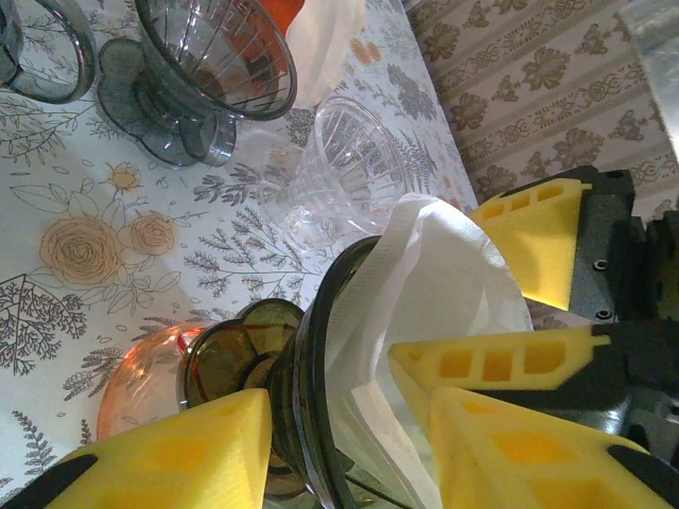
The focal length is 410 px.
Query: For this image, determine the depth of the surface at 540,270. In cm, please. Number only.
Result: 17.4
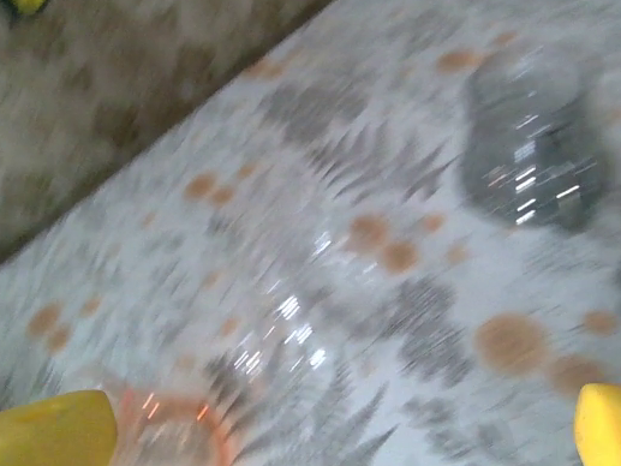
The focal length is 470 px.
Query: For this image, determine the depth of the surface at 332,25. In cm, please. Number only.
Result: 64.7
